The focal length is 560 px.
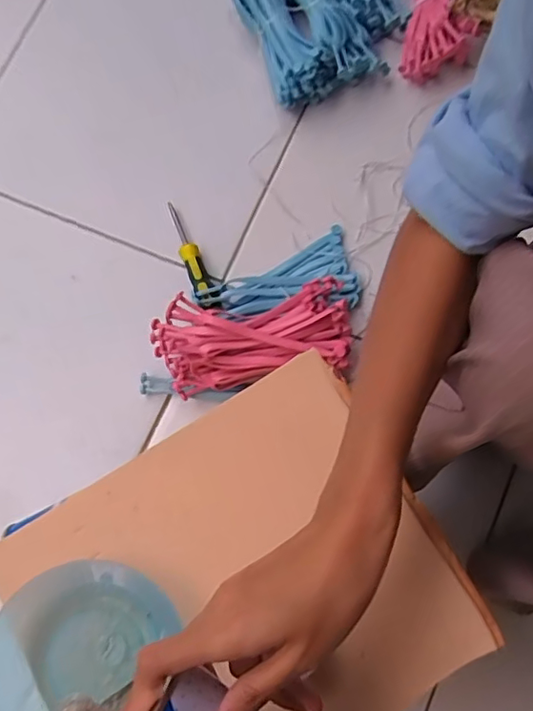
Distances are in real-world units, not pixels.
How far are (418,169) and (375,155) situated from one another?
0.414 metres

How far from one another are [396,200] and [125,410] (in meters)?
0.416

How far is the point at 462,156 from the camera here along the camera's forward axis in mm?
293

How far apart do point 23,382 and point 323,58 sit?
522 millimetres

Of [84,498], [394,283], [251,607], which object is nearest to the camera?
[251,607]

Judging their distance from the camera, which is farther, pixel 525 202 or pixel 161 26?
pixel 161 26

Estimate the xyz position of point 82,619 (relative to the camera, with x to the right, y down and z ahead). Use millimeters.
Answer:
(-123, 177, 363)

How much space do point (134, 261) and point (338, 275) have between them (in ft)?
0.834

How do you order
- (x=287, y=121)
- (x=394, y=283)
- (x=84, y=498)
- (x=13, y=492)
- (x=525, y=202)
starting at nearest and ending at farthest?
(x=525, y=202), (x=394, y=283), (x=84, y=498), (x=13, y=492), (x=287, y=121)

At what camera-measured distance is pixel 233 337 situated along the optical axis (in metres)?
0.601

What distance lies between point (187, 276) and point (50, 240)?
0.173 metres

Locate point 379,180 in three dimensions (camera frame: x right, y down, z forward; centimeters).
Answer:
(14.0, -21.3, 70.6)

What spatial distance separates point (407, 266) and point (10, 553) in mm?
323

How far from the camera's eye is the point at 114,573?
371mm

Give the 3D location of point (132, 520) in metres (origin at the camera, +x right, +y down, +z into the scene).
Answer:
(-0.093, 0.115, 0.383)

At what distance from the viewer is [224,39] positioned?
2.898 feet

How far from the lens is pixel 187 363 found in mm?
609

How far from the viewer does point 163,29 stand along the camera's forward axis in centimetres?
84.1

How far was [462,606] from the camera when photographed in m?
0.352

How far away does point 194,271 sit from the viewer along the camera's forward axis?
66.8cm

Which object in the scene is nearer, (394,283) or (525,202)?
(525,202)

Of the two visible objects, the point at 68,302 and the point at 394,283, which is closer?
the point at 394,283

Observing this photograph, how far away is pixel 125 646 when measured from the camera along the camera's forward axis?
1.184 ft
